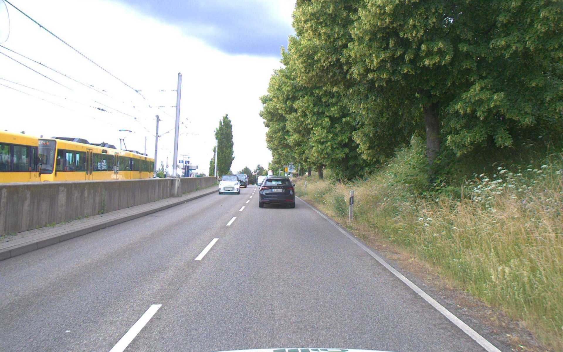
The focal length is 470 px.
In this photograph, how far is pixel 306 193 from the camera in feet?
113

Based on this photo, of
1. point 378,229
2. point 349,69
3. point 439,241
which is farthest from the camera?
point 378,229

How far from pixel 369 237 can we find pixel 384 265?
3953 millimetres

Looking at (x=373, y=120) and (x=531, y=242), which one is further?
(x=373, y=120)

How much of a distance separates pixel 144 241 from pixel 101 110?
2142 centimetres

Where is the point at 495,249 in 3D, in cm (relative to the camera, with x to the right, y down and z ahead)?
(316, 110, 715)

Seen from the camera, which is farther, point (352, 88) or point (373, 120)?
point (373, 120)

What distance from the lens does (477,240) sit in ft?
25.7

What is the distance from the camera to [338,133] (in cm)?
2541

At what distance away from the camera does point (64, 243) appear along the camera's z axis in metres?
10.8

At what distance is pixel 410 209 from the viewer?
38.9 ft

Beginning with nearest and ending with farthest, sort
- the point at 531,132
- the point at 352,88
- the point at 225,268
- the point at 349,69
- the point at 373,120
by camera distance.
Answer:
the point at 225,268, the point at 349,69, the point at 352,88, the point at 373,120, the point at 531,132

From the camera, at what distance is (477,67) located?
11.1m

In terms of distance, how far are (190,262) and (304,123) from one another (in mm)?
18092

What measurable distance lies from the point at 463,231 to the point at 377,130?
6637 mm

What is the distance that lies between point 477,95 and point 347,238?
4.40 meters

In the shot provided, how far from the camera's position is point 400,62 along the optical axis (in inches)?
432

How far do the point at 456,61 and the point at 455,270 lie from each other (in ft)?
17.9

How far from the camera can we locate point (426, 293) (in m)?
6.31

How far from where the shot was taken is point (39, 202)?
37.8ft

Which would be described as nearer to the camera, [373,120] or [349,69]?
[349,69]

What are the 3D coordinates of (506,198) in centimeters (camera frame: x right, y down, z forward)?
(374, 41, 804)

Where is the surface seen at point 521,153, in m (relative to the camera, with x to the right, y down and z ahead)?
(6.87, -0.55, 13.82)
